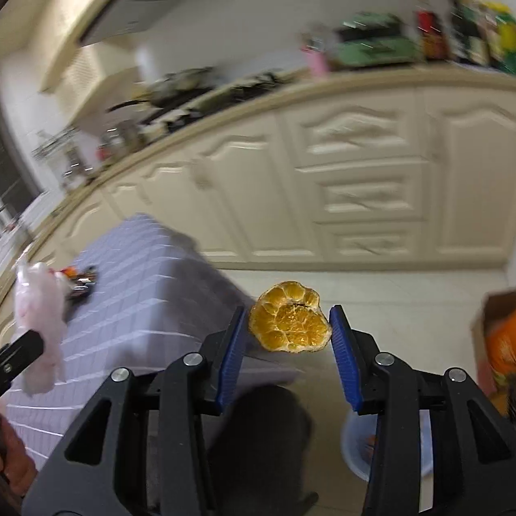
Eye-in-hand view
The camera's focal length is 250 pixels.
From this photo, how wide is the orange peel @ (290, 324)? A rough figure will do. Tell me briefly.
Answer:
36 mm, roughly.
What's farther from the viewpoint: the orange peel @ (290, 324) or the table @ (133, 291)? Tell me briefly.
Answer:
The more distant is the table.
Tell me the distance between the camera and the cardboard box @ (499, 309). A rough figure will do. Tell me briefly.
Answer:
Looks like 609 mm.
